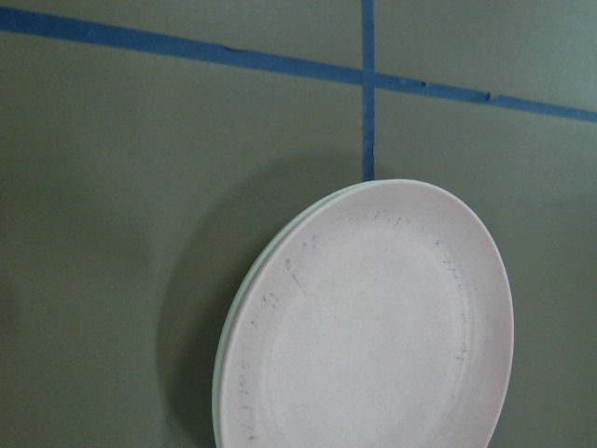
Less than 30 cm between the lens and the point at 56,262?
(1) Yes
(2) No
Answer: 1
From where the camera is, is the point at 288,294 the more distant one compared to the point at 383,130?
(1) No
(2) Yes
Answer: 1
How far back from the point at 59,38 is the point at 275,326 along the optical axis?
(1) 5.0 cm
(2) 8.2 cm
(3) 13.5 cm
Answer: 1
